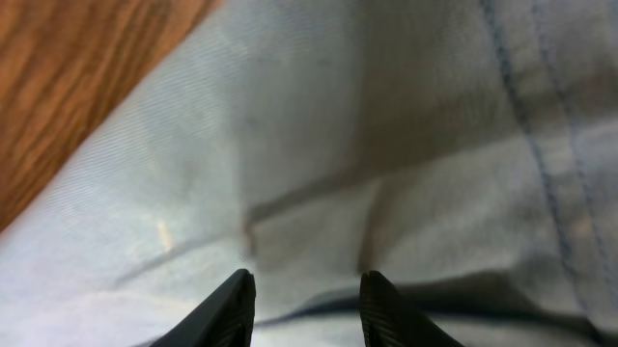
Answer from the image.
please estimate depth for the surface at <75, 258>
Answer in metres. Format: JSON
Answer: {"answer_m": 0.14}
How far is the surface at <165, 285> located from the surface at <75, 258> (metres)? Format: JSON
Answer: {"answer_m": 0.04}
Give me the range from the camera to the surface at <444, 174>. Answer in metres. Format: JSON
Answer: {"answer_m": 0.08}
